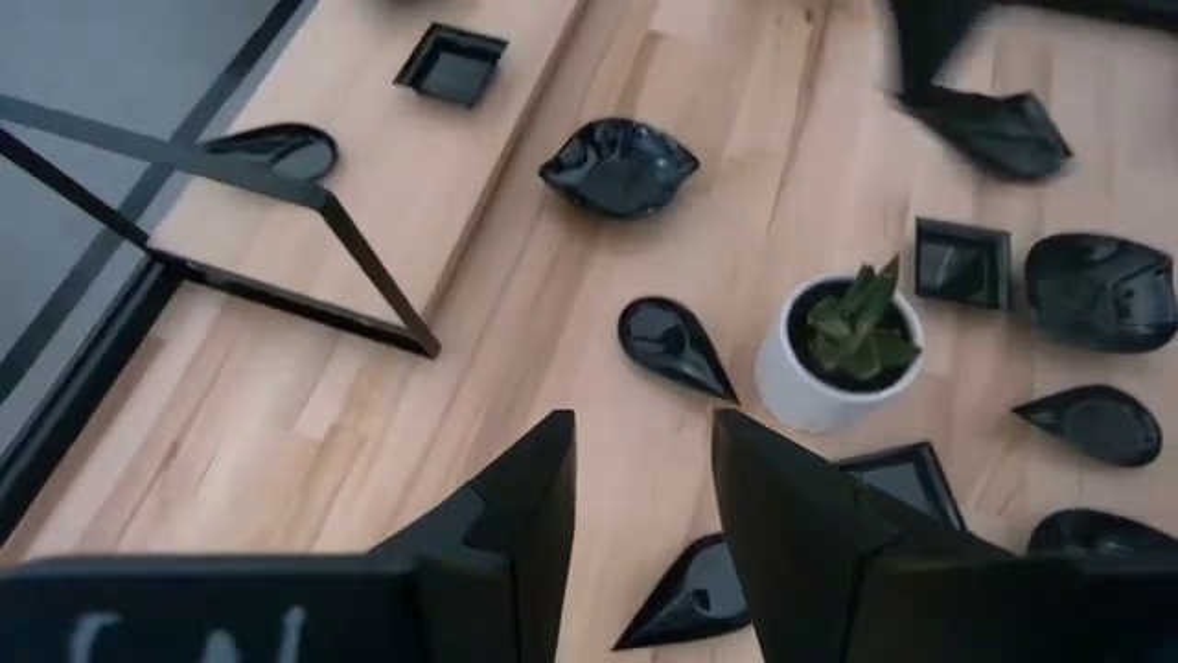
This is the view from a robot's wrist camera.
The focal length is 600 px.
Question: Hey, how wide's the teardrop plate near (x=680, y=347)?
Answer: 42 millimeters

Question: How far does the camera sit from the bar near (x=256, y=177)?
Answer: 233 millimeters

Question: When you look at this photo, can you tell me which of the two, the leaf-shaped plate near (x=621, y=168) or the pot near (x=838, y=350), is positioned farther away from the camera that took it?
Answer: the leaf-shaped plate

Question: Depth to the teardrop plate near (x=680, y=347), please.
Answer: 377 millimeters

Question: Please, the length of the teardrop plate near (x=680, y=347)?
Answer: 75 millimeters

